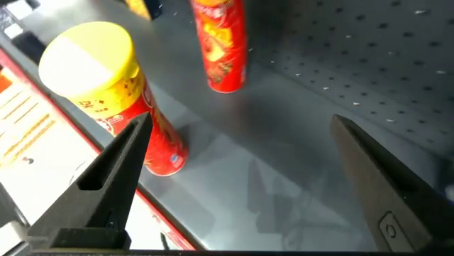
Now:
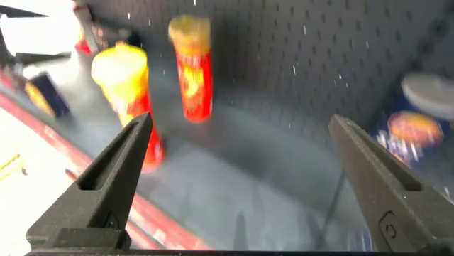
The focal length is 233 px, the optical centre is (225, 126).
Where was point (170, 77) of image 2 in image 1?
[192, 26]
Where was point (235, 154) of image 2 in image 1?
[273, 145]
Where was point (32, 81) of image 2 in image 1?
[16, 42]
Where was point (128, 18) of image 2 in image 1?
out of view
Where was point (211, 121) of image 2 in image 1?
[242, 93]
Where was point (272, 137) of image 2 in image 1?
[327, 121]
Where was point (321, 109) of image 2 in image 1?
[415, 90]
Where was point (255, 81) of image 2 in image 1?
[309, 39]
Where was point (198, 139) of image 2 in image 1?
[225, 120]
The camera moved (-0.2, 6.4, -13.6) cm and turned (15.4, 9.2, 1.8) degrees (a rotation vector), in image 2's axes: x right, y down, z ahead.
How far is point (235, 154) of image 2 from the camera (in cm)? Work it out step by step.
Same point in image 1: (273, 145)
Lens distortion: small
Without the rotation = (273, 145) rotated by (-15.4, -9.2, -1.8) degrees = (238, 209)
Disparity in y = 209 - 154 = 55 px
Pixels from centre = 209 - 126 = 83 px
Depth = (focal length * move down - pixels from centre * move ahead) / disparity = (233 * 6.4 - 83 * (-13.6)) / 55 = (1491.2 - (-1128.8)) / 55 = 2620 / 55 = 47.6 cm
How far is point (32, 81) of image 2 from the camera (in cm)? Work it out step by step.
Same point in image 1: (16, 42)
Lens distortion: small
Without the rotation = (16, 42) rotated by (-15.4, -9.2, -1.8) degrees = (-49, 107)
Disparity in x = -49 - 32 = -81 px
Pixels from centre = -49 - 225 = -274 px
Depth = (focal length * move right - pixels from centre * move ahead) / disparity = (233 * (-0.2) - (-274) * (-13.6)) / (-81) = (-46.6 - 3726.4) / (-81) = -3773 / (-81) = 46.6 cm
